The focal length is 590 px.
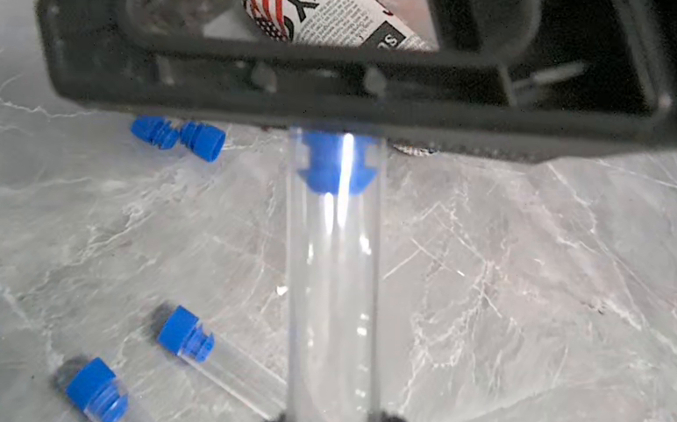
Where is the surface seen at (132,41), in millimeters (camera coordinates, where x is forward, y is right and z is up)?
(78, -28, 22)

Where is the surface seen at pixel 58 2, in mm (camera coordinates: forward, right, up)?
(80, -39, 28)

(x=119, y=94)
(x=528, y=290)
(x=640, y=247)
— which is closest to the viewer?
(x=119, y=94)

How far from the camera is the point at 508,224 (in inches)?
13.72

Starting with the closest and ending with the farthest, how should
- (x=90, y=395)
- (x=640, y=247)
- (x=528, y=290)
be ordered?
(x=90, y=395) < (x=528, y=290) < (x=640, y=247)

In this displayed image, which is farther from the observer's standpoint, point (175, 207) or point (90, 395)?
point (175, 207)

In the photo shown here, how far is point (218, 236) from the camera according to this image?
0.284 meters

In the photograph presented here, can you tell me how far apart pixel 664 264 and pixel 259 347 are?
0.870 feet

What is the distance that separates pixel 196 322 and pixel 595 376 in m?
0.208

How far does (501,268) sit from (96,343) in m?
0.206

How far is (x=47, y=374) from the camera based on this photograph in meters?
0.236

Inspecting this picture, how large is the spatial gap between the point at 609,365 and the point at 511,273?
66 mm

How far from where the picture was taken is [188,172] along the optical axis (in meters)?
0.294

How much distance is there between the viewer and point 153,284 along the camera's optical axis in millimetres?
264

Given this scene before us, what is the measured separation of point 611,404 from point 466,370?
0.083 meters

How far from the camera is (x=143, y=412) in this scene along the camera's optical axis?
24.2 centimetres

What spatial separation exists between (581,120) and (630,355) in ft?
1.034

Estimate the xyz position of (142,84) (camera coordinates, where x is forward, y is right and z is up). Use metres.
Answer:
(0.079, -0.027, 0.017)

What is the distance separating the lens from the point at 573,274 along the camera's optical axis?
0.347 meters

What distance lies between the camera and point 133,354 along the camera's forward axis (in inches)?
9.82

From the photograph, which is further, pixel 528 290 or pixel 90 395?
pixel 528 290

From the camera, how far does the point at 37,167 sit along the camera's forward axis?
269 mm
